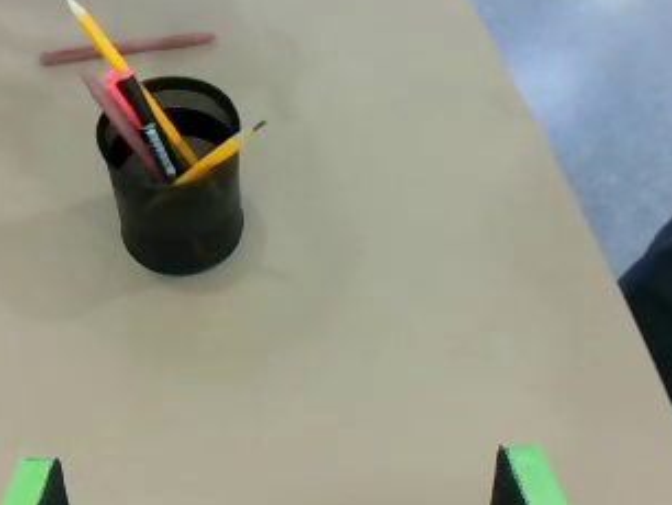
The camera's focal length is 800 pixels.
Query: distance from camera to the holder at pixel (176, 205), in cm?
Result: 44.1
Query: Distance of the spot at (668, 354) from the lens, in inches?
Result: 31.0
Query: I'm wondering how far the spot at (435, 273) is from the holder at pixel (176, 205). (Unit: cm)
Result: 17.8
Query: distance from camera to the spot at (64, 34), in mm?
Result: 613
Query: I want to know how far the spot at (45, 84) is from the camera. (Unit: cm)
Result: 58.2
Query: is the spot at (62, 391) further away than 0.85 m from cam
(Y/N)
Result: N
